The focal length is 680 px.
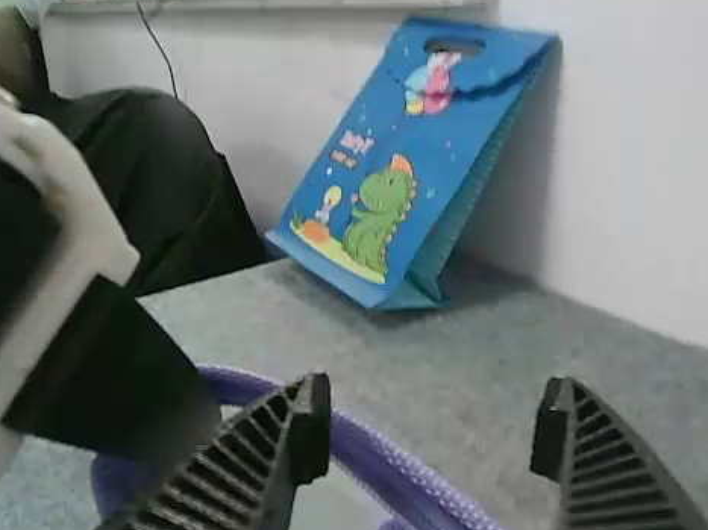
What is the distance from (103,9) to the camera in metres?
1.57

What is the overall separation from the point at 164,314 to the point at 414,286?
0.21 m

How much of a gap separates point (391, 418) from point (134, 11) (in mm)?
1244

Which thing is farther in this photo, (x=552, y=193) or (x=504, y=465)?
(x=552, y=193)

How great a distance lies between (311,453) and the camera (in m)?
0.12

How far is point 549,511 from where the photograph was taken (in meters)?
0.35

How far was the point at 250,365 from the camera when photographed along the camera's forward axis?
0.50 meters

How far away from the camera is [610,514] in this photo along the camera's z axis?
0.281 ft

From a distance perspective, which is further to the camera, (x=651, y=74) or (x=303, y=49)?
(x=303, y=49)

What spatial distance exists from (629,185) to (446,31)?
0.23 meters

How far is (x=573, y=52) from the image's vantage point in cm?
53.2

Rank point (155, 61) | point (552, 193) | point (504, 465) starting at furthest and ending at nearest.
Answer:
point (155, 61) → point (552, 193) → point (504, 465)

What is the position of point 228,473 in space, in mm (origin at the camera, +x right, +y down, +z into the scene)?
(-18, 30, 99)

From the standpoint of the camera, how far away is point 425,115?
1.947 feet

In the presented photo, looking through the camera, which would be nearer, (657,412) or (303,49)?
(657,412)

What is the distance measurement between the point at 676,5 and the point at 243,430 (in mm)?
468

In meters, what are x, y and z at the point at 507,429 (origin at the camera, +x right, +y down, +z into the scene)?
(0.094, 0.101, 0.415)

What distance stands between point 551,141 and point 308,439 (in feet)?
1.64

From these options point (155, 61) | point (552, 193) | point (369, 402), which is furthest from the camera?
point (155, 61)

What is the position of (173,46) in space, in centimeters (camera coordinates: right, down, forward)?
(-32.5, -39.6, 125.6)

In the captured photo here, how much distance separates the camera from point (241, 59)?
3.414 feet

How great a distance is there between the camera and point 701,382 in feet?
1.48

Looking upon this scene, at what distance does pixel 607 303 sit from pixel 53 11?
189.8 centimetres
